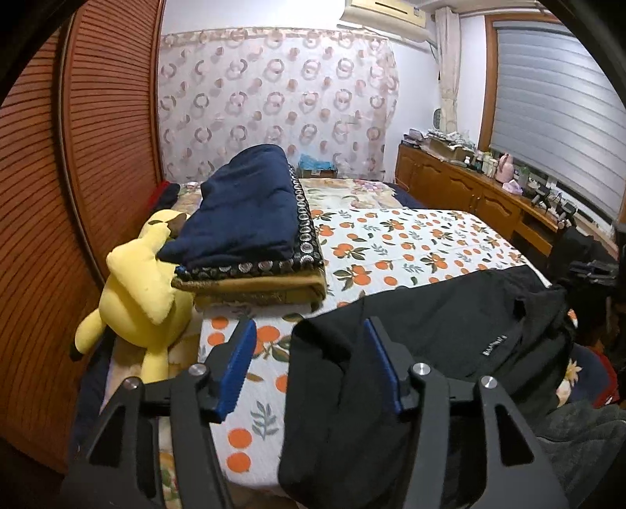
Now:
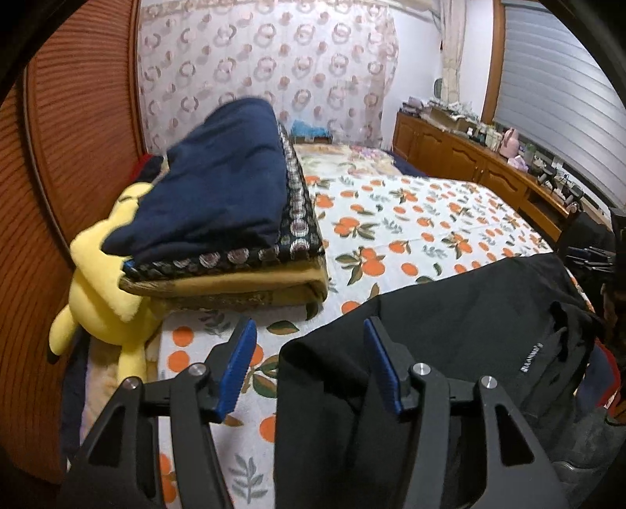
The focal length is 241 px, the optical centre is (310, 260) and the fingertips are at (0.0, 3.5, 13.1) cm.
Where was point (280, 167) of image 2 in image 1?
[292, 204]
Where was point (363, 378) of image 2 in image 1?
[349, 347]
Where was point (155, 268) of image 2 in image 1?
[204, 271]
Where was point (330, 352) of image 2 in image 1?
[328, 328]
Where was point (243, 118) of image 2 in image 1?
[262, 163]
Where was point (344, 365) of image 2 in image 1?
[337, 337]
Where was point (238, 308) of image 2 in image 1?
[262, 303]
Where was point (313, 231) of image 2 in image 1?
[316, 250]
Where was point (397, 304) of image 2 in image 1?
[376, 302]
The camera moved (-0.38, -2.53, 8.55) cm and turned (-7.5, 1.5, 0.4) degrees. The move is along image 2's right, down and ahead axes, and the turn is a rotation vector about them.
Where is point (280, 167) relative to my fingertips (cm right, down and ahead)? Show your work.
Match in image 1: (292, 204)
Lens distortion: small
Without the rotation = (292, 204) rotated by (7.5, -1.5, -0.4) degrees = (284, 169)
Disparity in x = 284 - 280 = 4 px, too small to triangulate
Depth ~ 22.4 cm
Right of the camera ~ -3.0 cm
Down from the camera ~ -9.1 cm
From the fingertips = (right, down, depth) - fingertips = (-3.0, -9.1, 22.4) - (0.0, 3.5, 13.1) = (-3.0, -12.6, 9.3) cm
Would closing now pinch that exact spot? no
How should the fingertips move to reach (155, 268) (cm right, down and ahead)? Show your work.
Match in image 1: (204, 271)
Lens distortion: too large to triangulate
Depth ~ 16.0 cm
Right of the camera ~ -12.2 cm
Down from the camera ~ 0.6 cm
From the fingertips = (right, down, depth) - fingertips = (-12.2, 0.6, 16.0) - (0.0, 3.5, 13.1) = (-12.2, -2.9, 2.9) cm
Would closing now pinch that exact spot? no
